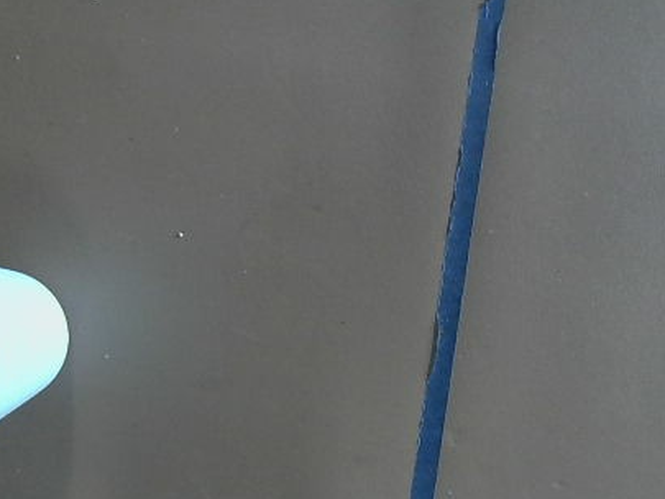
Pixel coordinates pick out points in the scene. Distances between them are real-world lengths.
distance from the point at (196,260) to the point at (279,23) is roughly 10.7 cm
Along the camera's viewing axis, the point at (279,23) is 32.9 cm out.
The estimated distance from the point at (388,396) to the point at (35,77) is 20.5 cm.
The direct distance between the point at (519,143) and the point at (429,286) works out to 7.1 cm.
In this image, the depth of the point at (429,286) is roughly 32.1 cm.
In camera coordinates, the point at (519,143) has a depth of 31.7 cm.
